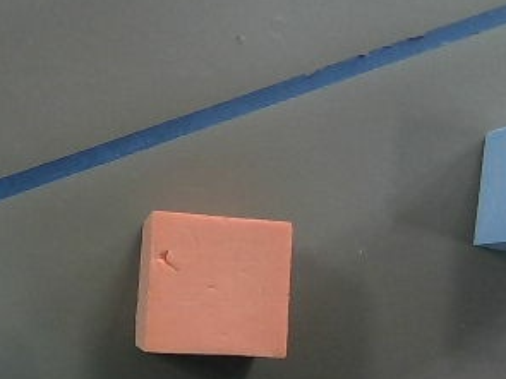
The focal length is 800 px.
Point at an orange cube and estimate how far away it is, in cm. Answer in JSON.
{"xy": [213, 271], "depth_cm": 34.4}
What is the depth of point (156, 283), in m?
0.340
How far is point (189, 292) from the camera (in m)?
0.341
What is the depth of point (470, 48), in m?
0.431
